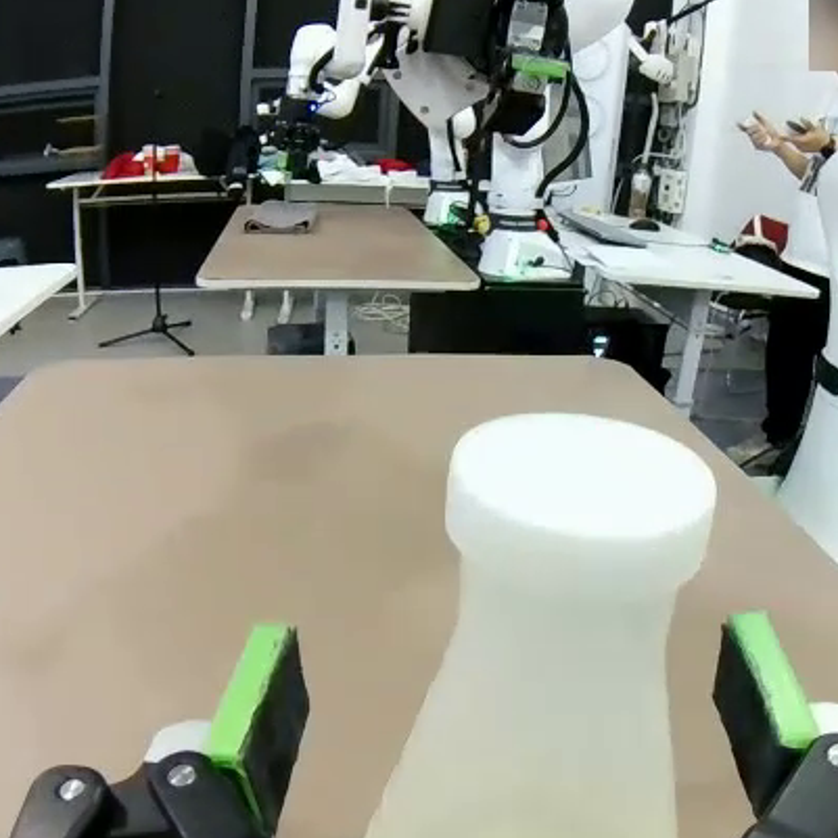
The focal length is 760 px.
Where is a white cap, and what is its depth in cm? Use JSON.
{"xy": [592, 498], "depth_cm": 13.2}
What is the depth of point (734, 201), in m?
4.065
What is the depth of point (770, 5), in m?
3.543
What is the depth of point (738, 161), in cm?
400.5
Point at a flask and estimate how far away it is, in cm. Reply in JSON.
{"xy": [533, 780], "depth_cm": 14.1}
